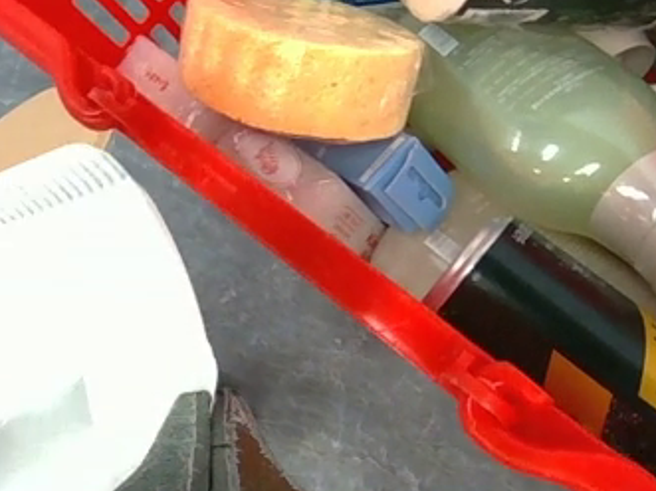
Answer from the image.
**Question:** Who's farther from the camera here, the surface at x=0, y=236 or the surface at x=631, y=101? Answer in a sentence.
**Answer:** Of the surface at x=0, y=236 and the surface at x=631, y=101, the more distant from the viewpoint is the surface at x=631, y=101.

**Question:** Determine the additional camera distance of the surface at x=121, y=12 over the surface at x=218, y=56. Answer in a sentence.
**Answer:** The camera's distance to the surface at x=121, y=12 is greater than its distance to the surface at x=218, y=56 by 2.6 inches.

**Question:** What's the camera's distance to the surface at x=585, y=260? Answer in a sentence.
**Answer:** The depth of the surface at x=585, y=260 is 15.0 inches.

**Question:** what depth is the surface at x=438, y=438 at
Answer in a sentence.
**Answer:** The scene depth at the surface at x=438, y=438 is 17.5 inches.

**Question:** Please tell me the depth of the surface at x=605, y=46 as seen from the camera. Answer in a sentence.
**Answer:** The range from the camera to the surface at x=605, y=46 is 16.9 inches.

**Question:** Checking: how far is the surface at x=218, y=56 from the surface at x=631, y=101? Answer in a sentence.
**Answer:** The 3D distance between the surface at x=218, y=56 and the surface at x=631, y=101 comes to 6.8 inches.

